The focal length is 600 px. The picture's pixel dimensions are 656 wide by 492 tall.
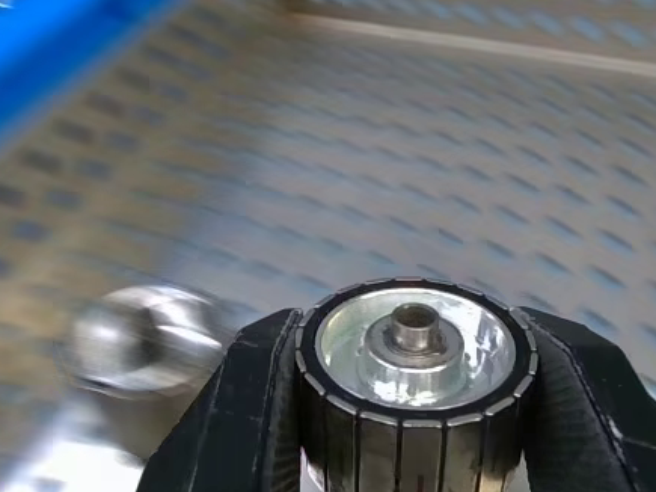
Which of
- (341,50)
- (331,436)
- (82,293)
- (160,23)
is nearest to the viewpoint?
(331,436)

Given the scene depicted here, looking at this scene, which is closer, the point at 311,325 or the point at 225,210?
the point at 311,325

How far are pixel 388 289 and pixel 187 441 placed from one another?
0.044 metres

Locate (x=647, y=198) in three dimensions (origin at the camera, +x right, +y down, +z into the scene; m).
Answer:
(0.101, -0.015, 0.185)

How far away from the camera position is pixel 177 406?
0.127 m

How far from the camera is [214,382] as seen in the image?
71 millimetres

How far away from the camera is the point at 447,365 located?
8.0 centimetres

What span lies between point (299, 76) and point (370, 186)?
7.7 centimetres

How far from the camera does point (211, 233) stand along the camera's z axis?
194 millimetres

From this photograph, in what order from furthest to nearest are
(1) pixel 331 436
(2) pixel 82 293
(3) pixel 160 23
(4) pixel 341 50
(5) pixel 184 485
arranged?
(4) pixel 341 50 → (3) pixel 160 23 → (2) pixel 82 293 → (1) pixel 331 436 → (5) pixel 184 485

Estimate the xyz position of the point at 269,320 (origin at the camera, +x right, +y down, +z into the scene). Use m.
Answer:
(-0.008, 0.011, 0.086)

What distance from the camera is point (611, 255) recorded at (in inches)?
6.74

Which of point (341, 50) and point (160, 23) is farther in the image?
point (341, 50)

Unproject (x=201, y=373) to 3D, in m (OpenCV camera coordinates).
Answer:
(-0.027, 0.027, 0.126)

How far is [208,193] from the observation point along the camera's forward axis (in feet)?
0.679

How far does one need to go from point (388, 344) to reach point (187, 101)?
17.6 cm

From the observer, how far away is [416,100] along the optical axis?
9.19 inches

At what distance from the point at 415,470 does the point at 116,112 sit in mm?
172

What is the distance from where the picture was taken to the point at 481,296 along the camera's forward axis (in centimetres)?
9.4

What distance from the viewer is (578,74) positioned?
0.233 m

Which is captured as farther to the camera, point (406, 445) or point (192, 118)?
point (192, 118)

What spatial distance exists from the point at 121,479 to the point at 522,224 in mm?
134
